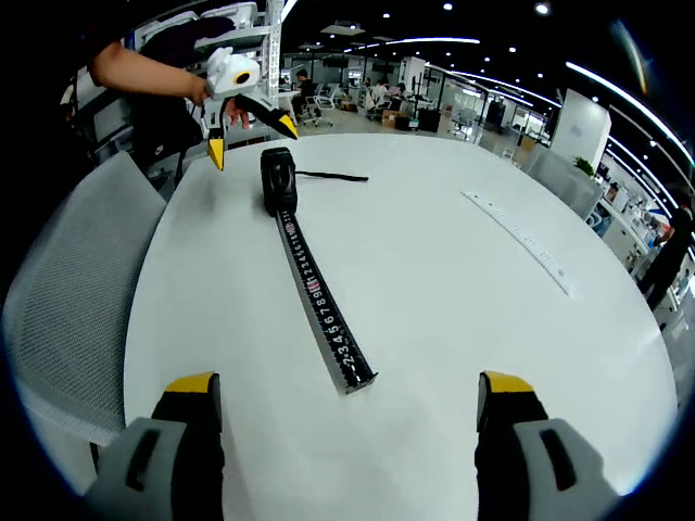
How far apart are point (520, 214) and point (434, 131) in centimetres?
490.4

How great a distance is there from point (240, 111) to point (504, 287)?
48.6cm

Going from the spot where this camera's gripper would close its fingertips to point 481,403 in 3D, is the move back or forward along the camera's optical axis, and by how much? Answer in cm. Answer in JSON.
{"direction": "back", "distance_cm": 4.5}

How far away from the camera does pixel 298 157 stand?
479mm

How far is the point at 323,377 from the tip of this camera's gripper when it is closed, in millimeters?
56

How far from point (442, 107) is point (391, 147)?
553.9 centimetres

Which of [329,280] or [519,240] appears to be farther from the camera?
[519,240]

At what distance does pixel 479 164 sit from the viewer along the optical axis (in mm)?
611

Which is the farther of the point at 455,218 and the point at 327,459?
the point at 455,218

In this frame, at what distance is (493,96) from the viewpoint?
147.20 inches

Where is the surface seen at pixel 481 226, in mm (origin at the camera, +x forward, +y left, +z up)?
(339, -219, 67)

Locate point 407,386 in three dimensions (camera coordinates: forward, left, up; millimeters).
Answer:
(164, -46, -98)

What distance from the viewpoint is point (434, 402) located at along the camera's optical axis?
0.155 metres

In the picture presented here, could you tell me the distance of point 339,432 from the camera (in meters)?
0.136

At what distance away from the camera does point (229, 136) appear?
0.860 meters

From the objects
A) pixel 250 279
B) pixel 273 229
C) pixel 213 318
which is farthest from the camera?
pixel 273 229

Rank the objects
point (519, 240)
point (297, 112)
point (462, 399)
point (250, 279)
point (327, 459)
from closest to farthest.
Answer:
point (327, 459)
point (462, 399)
point (250, 279)
point (519, 240)
point (297, 112)

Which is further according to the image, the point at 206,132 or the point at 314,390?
the point at 206,132

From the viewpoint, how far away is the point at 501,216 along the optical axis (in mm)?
375

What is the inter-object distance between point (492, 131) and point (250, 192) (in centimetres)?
614.9

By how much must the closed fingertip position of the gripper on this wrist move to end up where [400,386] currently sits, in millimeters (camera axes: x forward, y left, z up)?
(39, -35, -36)

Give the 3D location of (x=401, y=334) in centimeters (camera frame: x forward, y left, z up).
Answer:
(19.9, -4.5, -6.2)

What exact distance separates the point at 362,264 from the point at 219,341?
169 mm

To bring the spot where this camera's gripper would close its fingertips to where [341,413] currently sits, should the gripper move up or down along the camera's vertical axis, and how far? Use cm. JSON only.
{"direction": "down", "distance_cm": 4.9}

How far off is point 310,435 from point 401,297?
15.5 centimetres

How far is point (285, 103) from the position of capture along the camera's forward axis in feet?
11.004

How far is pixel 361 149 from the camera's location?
21.56 inches
